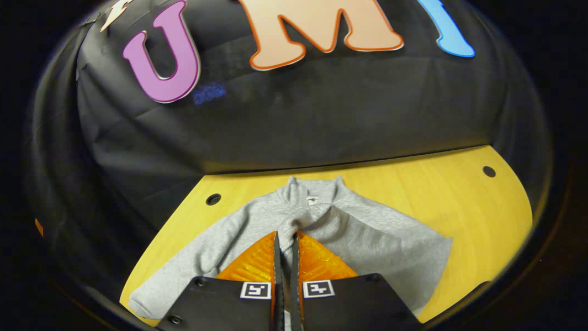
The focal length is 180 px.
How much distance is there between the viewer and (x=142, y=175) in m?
0.51

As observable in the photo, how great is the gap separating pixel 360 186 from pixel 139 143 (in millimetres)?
705

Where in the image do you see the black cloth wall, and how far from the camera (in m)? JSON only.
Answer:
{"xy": [318, 116], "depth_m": 0.420}

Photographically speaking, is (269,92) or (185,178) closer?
(269,92)

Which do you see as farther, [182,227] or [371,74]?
[182,227]

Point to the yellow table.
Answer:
[456, 193]

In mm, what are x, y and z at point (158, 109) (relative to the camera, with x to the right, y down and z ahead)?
(-392, -180, 380)

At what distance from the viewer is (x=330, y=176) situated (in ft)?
1.64

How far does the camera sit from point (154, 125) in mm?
402

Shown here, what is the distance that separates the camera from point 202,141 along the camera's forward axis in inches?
18.88

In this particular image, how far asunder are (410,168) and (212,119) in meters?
0.58

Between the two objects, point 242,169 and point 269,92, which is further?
point 242,169

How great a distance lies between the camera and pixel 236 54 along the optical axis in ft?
1.05

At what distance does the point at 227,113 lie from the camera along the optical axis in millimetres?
426

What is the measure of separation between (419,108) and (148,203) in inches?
41.27

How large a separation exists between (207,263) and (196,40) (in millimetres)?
569

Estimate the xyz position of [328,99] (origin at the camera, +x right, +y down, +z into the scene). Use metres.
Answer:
(0.084, -0.176, 0.390)

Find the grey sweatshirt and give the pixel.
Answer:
(318,231)

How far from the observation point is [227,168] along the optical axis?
0.57 m

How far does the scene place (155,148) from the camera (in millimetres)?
454
